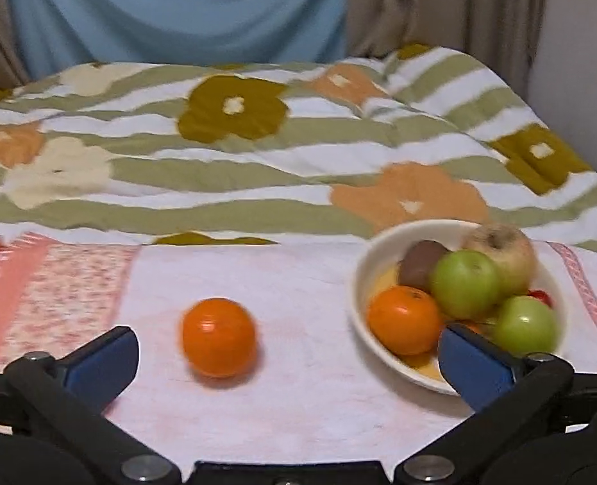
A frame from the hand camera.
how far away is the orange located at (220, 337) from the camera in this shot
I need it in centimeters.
34.5

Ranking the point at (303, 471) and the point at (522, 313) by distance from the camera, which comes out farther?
point at (522, 313)

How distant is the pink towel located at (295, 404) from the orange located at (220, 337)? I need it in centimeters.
7.7

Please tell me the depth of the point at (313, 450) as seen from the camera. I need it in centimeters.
31.8

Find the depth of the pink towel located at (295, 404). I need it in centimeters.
34.9

